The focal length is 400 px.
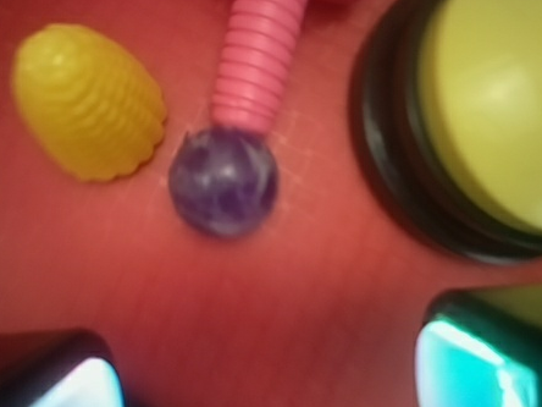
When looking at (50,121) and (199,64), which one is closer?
(50,121)

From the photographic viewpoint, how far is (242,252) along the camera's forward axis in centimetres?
11.1

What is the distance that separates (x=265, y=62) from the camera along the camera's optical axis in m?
0.10

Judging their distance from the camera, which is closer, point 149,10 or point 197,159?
point 197,159

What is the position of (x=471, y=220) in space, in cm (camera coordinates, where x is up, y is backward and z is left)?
(-0.4, -9.7, -4.9)

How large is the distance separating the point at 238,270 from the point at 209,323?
0.053 ft

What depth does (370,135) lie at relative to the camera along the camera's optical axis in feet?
0.35

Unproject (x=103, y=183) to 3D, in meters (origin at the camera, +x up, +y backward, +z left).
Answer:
(0.005, -0.107, 0.045)

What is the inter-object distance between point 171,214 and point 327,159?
0.05 meters

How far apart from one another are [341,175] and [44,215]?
8.1 cm

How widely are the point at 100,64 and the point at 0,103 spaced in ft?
0.17

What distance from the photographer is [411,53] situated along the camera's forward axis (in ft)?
0.31

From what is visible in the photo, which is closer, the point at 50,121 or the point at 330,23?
the point at 50,121

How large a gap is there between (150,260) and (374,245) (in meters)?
0.06

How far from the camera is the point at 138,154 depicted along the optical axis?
0.329ft

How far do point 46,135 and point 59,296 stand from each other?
0.05 m

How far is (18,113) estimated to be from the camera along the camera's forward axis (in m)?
0.10

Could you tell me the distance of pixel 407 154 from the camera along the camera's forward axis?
0.10 meters

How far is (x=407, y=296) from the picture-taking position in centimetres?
11.6

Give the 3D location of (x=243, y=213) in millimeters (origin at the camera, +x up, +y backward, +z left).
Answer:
(-2, -88, 6)

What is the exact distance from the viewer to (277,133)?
11.4 centimetres
